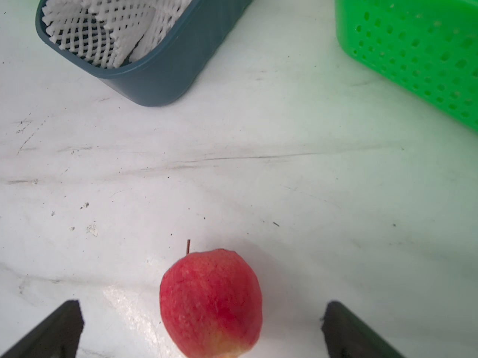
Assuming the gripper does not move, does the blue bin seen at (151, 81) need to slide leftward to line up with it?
nope

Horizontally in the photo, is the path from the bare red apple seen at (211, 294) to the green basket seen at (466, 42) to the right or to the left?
right

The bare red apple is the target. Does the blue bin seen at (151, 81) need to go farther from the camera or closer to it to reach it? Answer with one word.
closer

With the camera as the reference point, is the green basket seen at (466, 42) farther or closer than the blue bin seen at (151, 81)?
closer

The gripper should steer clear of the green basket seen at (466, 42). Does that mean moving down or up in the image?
down

